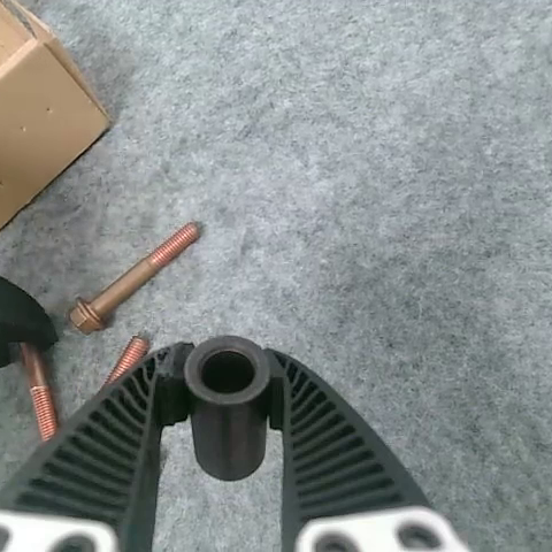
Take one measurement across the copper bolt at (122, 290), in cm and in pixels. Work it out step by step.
True size ≈ 6.7 cm
Endpoints: (74, 323), (190, 244)
Size in the image = √((190 − 74)² + (323 − 244)²) = 140 px
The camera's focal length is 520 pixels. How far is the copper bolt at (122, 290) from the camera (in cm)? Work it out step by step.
Depth = focal length × true size ÷ size in the image = 520 × 6.7 ÷ 140 = 24.9 cm
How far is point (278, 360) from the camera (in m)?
0.12
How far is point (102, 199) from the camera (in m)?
0.29
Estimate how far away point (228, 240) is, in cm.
25.9
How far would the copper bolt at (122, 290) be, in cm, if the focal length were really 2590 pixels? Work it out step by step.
Depth = focal length × true size ÷ size in the image = 2590 × 6.7 ÷ 140 = 124.0 cm
